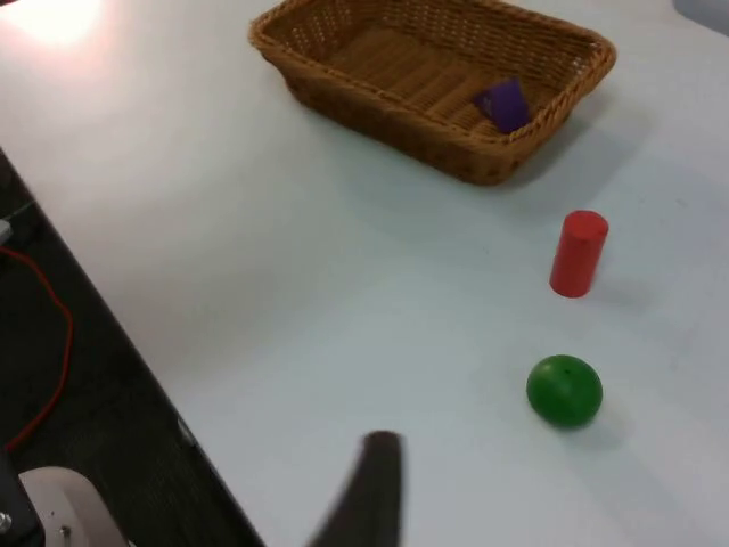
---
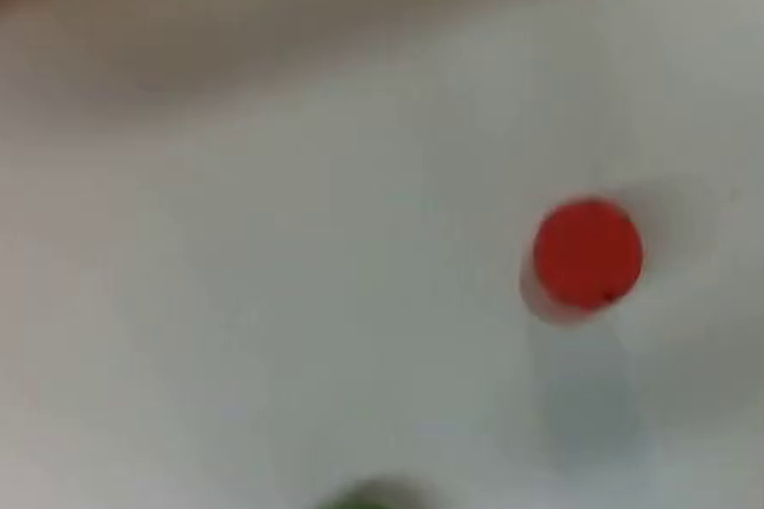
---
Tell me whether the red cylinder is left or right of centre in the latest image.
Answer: right
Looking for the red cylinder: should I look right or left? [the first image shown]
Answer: right
